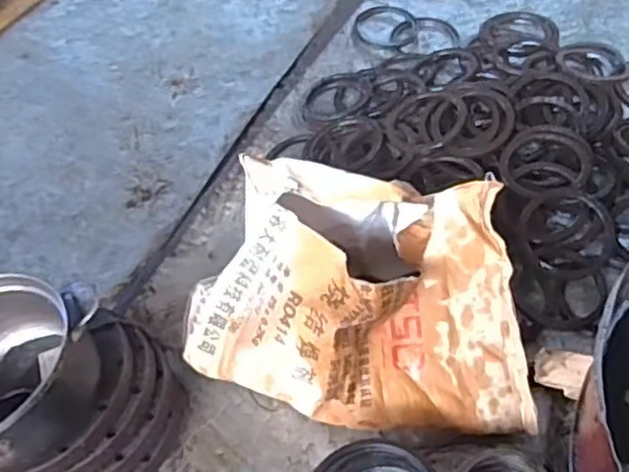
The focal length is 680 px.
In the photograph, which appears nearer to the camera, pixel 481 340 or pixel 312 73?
pixel 481 340

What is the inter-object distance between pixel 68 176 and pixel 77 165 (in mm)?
30

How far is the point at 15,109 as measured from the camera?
149.5cm

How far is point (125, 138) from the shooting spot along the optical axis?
55.38 inches

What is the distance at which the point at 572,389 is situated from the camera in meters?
0.75

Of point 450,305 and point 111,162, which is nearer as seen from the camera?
point 450,305

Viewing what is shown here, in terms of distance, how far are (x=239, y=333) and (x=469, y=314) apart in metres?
0.31

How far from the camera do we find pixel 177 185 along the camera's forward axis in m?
1.31

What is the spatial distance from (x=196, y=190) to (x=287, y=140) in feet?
0.63

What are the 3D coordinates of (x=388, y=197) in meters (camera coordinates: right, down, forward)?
(0.109, -0.055, 0.975)

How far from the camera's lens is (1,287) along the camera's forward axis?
0.86 meters

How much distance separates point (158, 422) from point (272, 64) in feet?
2.72

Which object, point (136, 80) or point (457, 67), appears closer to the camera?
point (457, 67)

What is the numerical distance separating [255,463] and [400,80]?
0.75 meters

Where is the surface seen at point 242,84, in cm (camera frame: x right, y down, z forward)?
(-14.7, -32.1, 146.1)

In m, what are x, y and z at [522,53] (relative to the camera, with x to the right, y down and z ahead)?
(0.414, -0.363, 1.302)

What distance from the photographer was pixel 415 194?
960 mm

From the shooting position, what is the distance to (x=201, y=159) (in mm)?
1334

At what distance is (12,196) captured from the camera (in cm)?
135.3

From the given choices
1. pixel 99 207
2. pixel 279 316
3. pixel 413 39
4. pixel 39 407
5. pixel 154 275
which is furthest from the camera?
pixel 413 39

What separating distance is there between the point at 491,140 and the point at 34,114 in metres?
0.94

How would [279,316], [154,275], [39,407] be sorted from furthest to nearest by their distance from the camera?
[154,275] > [279,316] > [39,407]

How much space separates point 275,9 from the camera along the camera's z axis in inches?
63.04
